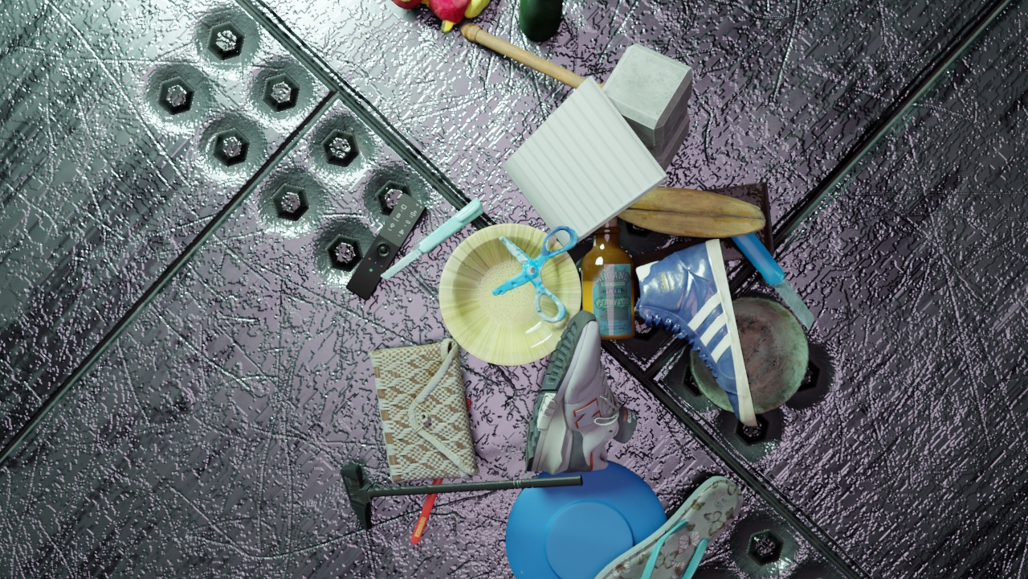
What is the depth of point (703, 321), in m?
0.872
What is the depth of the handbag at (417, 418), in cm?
96.6
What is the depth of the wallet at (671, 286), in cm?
97.6
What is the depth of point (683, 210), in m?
0.923
